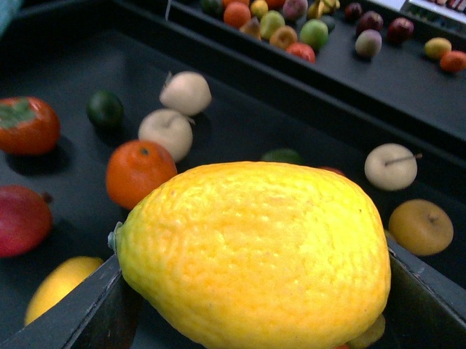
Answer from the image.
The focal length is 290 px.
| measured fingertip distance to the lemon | 1.4 in |
